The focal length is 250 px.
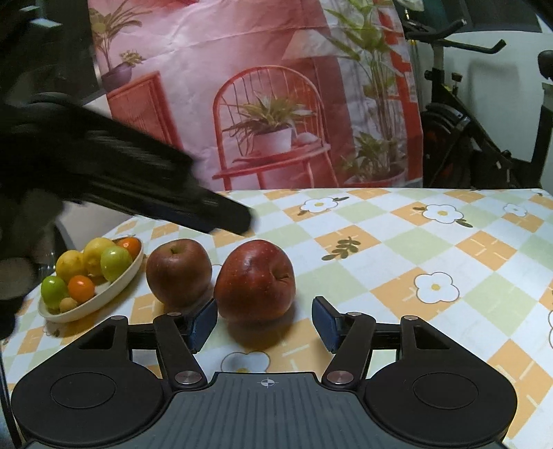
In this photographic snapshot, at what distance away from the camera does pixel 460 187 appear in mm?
943

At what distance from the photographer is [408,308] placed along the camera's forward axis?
169mm

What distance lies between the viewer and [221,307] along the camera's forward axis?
177 millimetres

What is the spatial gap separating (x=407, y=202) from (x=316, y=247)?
15.8 centimetres

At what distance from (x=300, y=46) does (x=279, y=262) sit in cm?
92.5

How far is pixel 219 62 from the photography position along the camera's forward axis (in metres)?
0.719

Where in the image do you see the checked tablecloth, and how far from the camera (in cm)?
[432,248], 21.8 cm

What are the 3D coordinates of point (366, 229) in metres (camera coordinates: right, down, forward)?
(0.119, -0.013, 0.283)

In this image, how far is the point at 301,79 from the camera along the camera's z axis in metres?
0.801

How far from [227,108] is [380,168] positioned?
0.684 meters

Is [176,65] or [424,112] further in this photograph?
[424,112]

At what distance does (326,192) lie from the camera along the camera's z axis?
0.415m

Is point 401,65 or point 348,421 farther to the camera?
point 401,65

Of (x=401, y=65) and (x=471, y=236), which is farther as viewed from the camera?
(x=401, y=65)

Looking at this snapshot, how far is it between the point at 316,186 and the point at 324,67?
0.484 meters

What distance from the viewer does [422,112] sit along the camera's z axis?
970 millimetres

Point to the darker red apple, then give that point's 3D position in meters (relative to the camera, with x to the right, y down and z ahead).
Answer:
(255,280), at (-0.006, 0.026, 0.167)

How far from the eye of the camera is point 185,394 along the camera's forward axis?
5.2cm

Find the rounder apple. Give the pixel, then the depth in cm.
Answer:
(179,271), 21.5 cm

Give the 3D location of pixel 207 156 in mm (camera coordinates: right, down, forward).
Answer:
(-199, -299, 861)

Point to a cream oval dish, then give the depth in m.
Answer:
(114, 288), 0.263 m
